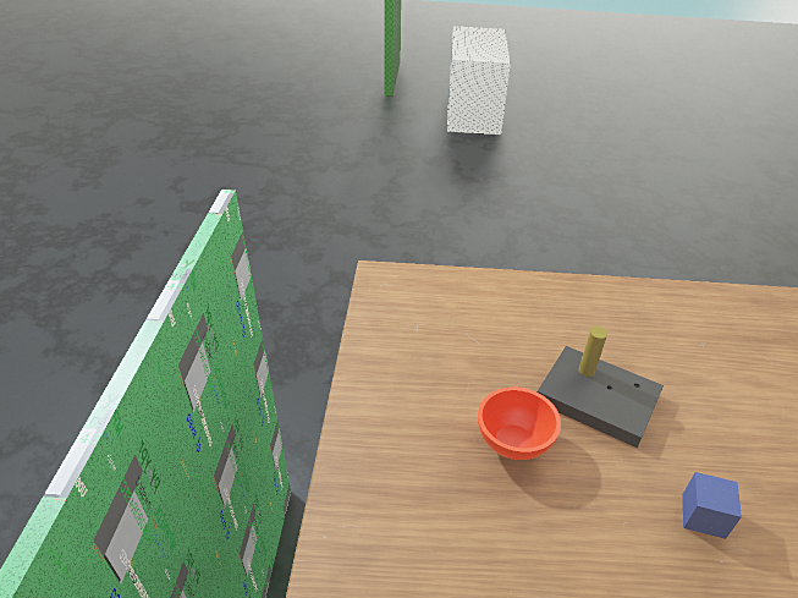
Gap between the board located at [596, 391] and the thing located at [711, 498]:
6.9 cm
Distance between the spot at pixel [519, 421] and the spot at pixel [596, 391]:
10.7 cm
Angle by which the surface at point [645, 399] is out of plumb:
90 deg
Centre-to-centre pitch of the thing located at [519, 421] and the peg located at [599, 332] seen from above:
14.2 cm
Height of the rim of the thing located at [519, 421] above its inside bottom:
3.9 cm
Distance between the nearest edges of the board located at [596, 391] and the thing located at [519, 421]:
3.0 cm
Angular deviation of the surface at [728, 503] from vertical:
90 deg
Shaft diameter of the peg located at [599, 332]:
2.0 cm
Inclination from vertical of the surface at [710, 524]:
0 deg
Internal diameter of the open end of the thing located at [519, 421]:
8.2 cm
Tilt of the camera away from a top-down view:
51 deg
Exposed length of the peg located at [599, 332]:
6.6 cm
